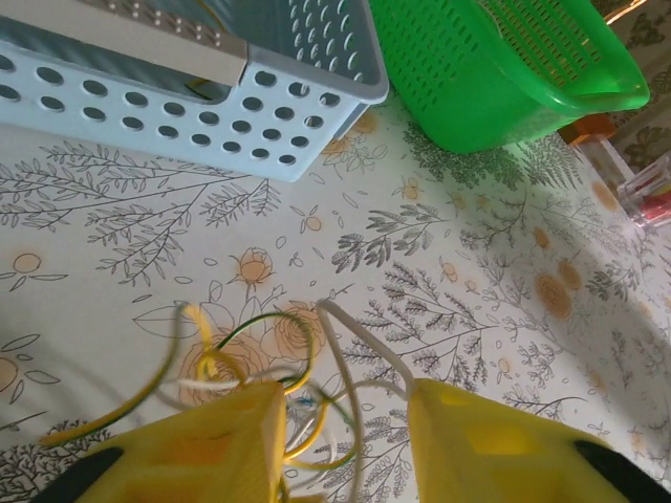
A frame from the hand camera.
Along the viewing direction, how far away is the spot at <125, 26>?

The spot at <125, 26> sits about 12.5 centimetres away.

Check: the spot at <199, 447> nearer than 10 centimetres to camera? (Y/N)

Y

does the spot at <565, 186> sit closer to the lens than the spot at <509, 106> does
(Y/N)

N

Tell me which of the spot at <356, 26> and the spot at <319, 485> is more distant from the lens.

The spot at <356, 26> is farther.

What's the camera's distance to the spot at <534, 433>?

That's 6.6 centimetres.

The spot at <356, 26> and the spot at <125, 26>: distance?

The distance is about 11.7 centimetres.

